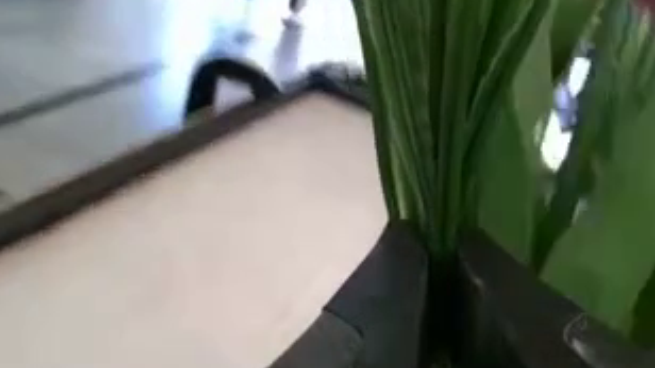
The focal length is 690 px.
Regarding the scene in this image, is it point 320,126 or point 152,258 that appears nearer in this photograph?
point 152,258

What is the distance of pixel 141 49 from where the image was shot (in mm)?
3041

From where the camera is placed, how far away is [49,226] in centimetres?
50.0

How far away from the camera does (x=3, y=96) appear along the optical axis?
235.9 centimetres

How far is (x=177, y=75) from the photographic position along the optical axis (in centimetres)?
290.0

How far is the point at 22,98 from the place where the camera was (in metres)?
2.377

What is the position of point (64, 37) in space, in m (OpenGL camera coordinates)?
(-1.104, 0.623, -2.944)

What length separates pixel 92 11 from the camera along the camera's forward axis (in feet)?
10.916

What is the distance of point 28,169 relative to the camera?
2.028 metres

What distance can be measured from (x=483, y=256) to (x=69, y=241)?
0.449 metres

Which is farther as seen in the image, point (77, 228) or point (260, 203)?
point (260, 203)

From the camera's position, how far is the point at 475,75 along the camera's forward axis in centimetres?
9.6

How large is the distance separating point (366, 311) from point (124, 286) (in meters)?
0.417

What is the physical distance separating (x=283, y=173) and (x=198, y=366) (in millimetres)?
267

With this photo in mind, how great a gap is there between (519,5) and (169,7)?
3.761 meters

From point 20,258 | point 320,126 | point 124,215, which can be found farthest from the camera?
point 320,126

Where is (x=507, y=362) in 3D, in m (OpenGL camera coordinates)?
(0.018, -0.018, -0.069)

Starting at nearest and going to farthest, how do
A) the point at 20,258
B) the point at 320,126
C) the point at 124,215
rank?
the point at 20,258, the point at 124,215, the point at 320,126

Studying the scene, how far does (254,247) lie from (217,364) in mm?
129

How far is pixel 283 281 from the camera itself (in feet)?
1.671

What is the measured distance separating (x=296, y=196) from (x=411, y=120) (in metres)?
0.527

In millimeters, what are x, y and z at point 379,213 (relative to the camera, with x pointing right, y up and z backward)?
(49, -26, -632)

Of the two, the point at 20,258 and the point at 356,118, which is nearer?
the point at 20,258
